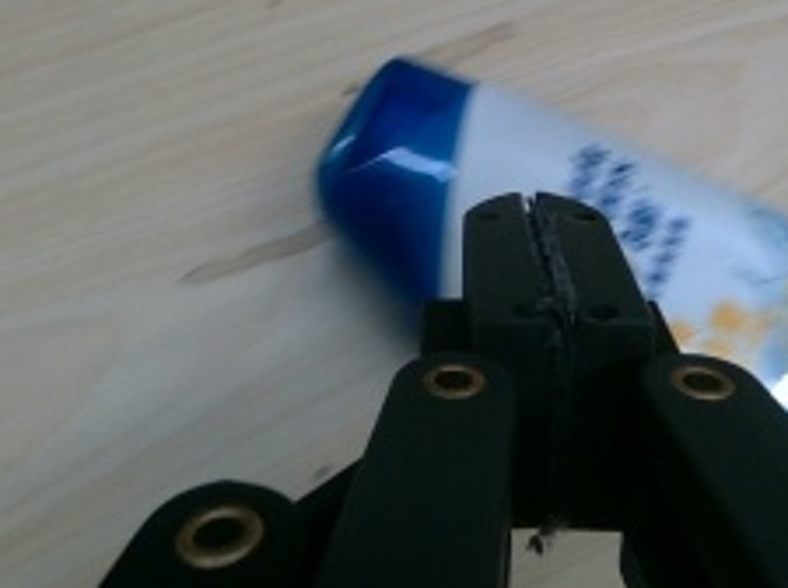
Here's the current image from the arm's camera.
The true width of the blue cap at pixel x=386, y=166 is 2.7 centimeters.
Measured from the camera, the blue cap at pixel x=386, y=166 is 15.2 centimeters away.
Lengthwise, the blue cap at pixel x=386, y=166 comes in at around 4.4 centimeters.
